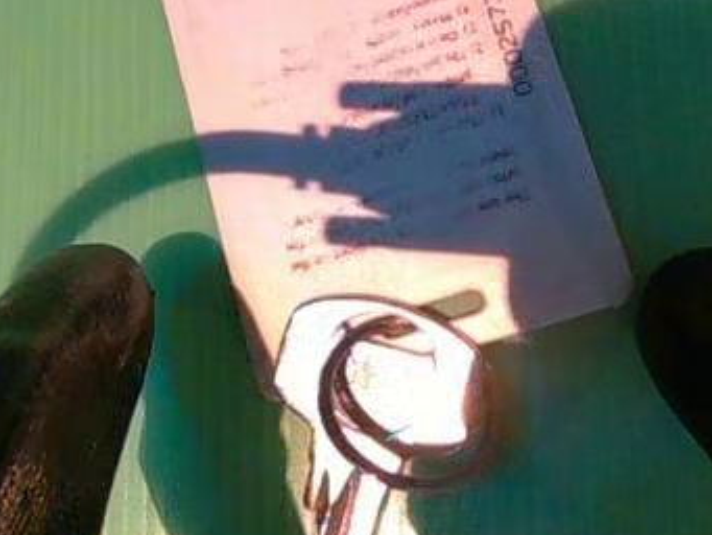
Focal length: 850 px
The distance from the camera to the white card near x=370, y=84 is 11.2 centimeters.
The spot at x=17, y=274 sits 12.6 centimeters from the camera.
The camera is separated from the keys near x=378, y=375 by 10.8 centimeters.
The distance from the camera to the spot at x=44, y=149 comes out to 12.6 centimeters.
